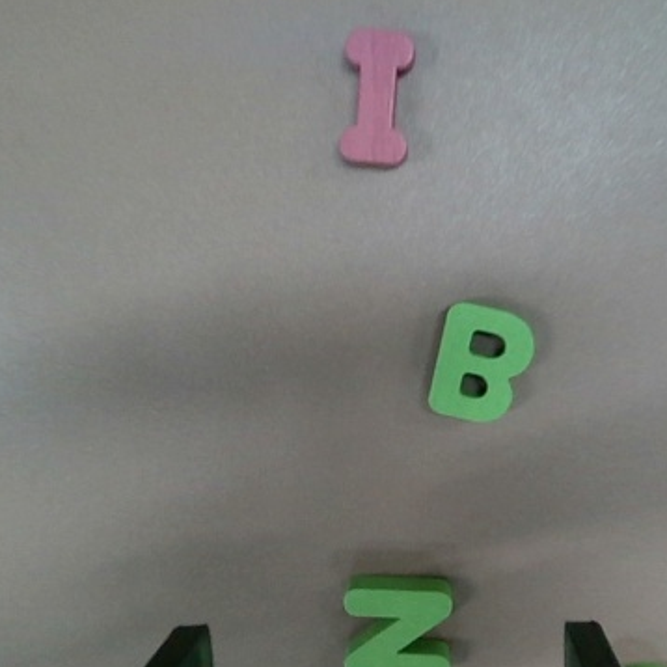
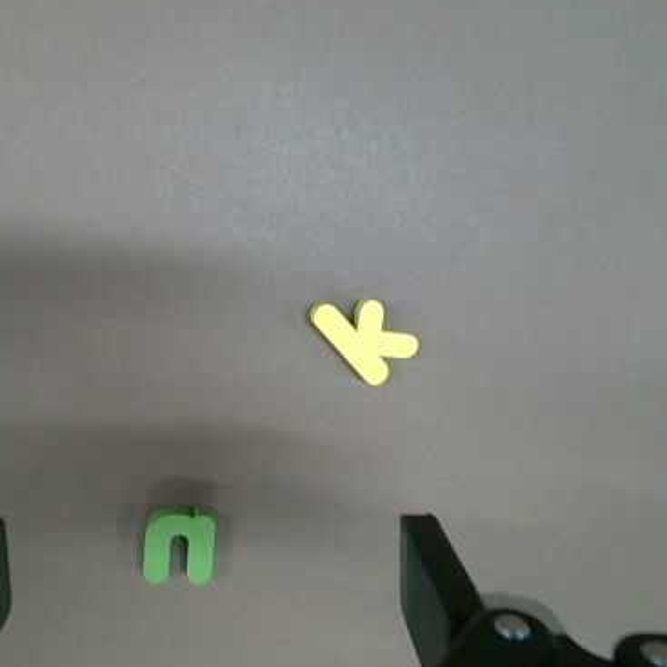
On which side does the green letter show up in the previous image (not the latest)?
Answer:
right
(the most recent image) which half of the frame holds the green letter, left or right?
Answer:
left
